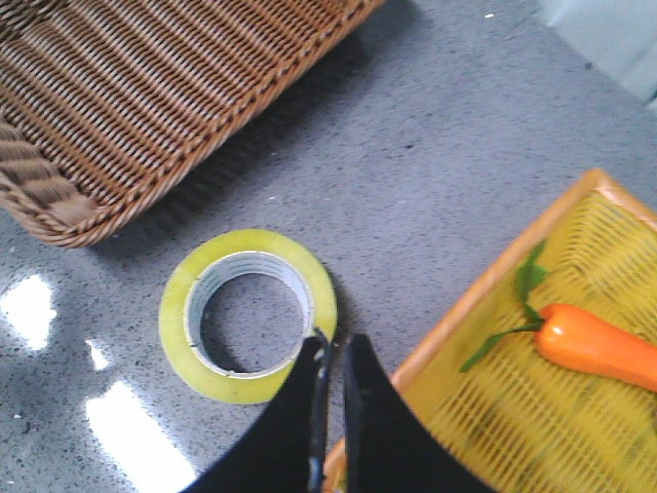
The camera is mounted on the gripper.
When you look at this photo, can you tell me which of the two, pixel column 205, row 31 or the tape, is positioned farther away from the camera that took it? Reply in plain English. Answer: Pixel column 205, row 31 is farther.
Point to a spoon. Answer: I don't see the spoon anywhere in the frame.
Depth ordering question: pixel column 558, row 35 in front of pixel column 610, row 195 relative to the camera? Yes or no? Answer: No.
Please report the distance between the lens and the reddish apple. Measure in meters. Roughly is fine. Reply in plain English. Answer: I can't spot any reddish apple.
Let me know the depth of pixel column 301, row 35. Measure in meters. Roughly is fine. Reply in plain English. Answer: 0.43 m from the camera.
